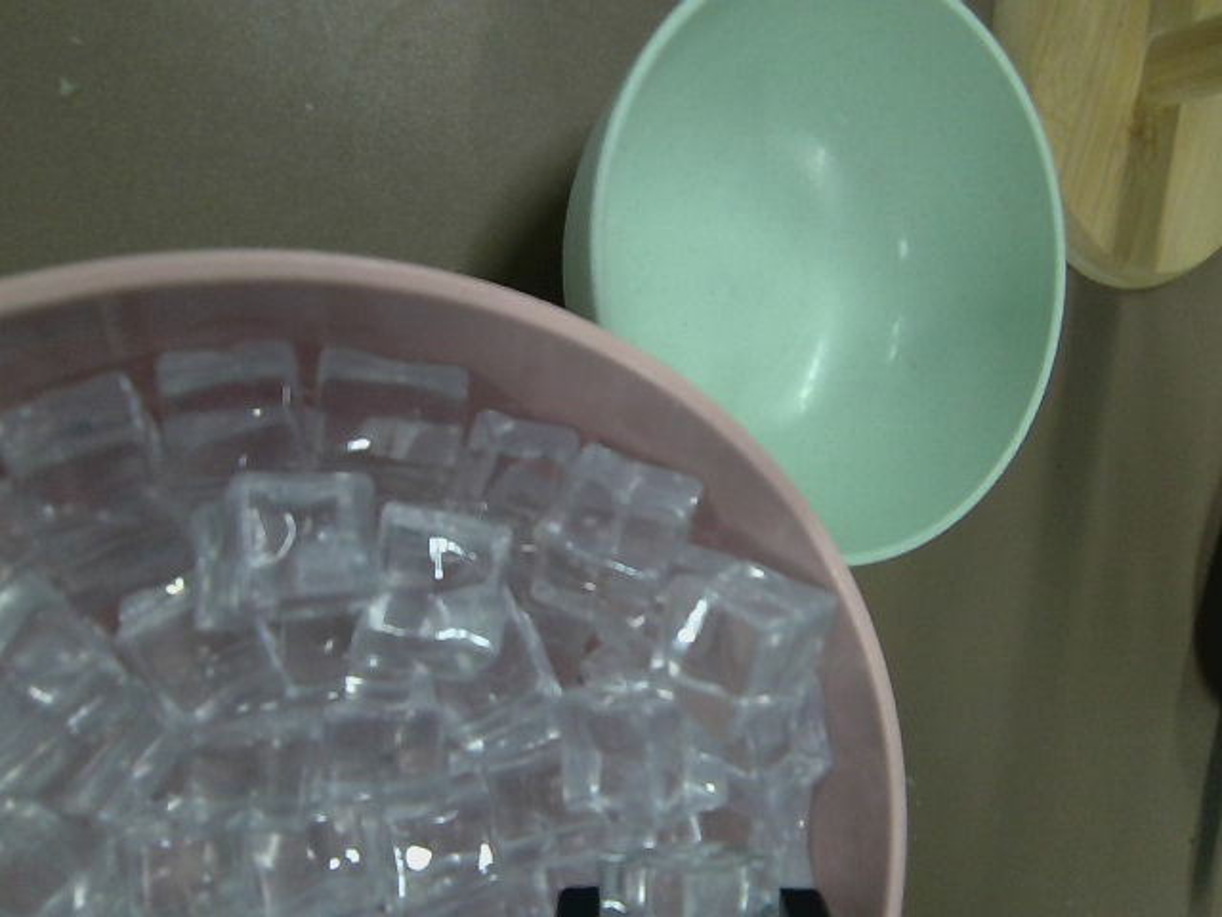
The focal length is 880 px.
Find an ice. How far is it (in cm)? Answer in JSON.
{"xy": [392, 411], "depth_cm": 14.7}
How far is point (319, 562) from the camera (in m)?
0.142
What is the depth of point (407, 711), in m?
0.156
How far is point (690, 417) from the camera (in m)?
0.134
